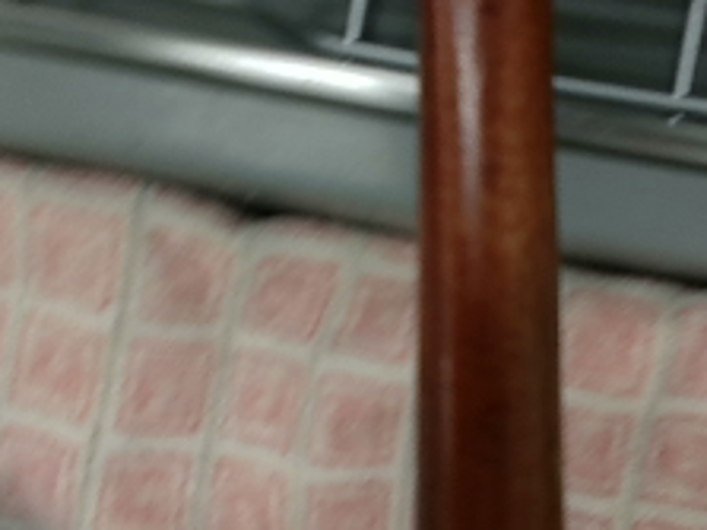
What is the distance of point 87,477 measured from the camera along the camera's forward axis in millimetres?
198

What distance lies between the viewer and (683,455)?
0.19 meters

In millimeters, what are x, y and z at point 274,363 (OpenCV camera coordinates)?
(-16, 20, 198)

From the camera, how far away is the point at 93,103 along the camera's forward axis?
0.571ft

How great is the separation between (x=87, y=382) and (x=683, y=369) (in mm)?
117

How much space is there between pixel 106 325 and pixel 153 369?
0.042 feet

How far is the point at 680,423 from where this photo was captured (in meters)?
0.19

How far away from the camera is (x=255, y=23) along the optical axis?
0.852ft

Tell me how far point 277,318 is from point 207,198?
2.8 centimetres

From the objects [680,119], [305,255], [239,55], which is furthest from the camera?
[680,119]

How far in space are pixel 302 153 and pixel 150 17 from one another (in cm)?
11.1

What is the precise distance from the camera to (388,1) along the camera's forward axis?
25.7 cm

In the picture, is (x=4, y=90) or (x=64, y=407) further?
(x=64, y=407)

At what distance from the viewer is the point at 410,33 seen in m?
0.26

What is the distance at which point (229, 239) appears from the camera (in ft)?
0.63

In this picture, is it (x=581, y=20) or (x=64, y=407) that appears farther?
(x=581, y=20)

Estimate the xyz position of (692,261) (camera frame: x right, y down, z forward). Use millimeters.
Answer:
(60, -1, 170)

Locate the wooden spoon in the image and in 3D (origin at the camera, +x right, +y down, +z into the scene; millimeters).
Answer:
(486, 255), at (11, -1, 81)
